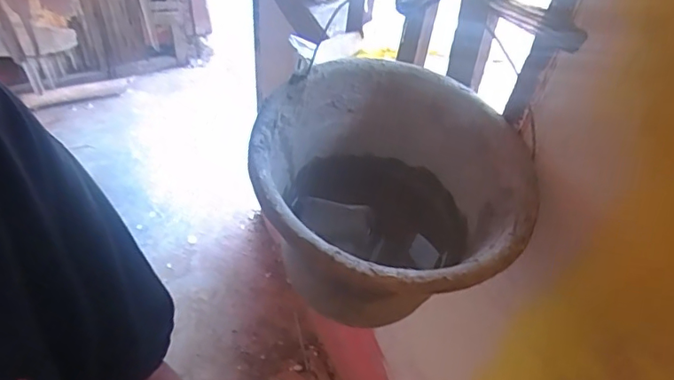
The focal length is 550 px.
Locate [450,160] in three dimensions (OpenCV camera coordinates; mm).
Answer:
(119, -31, 576)

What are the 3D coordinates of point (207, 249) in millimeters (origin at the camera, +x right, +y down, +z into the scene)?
(-394, 183, 1669)

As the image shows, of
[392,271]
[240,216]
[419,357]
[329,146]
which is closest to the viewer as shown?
[392,271]

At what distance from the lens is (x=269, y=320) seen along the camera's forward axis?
5.077 ft

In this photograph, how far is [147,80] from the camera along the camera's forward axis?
2.074 metres

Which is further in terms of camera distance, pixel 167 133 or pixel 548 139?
pixel 167 133

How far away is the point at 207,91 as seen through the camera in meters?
2.173

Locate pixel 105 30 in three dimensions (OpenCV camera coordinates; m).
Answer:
(-0.800, -0.549, 1.886)

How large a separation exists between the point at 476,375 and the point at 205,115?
1638mm

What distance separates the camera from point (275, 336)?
1525 millimetres

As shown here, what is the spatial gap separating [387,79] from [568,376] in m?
0.354

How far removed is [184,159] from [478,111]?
162.2 cm

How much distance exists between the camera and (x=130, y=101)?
2002 mm

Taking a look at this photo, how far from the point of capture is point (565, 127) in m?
0.474

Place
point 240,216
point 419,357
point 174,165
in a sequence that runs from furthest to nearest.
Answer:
1. point 174,165
2. point 240,216
3. point 419,357

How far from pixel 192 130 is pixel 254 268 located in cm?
68.9

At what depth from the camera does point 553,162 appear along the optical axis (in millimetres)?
506

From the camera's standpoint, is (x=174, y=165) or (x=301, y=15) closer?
(x=301, y=15)

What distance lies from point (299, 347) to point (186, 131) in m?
0.970

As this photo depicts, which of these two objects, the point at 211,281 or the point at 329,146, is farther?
the point at 211,281

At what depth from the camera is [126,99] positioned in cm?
199.6

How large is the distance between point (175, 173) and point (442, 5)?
145.9 cm

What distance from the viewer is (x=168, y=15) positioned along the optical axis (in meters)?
1.965
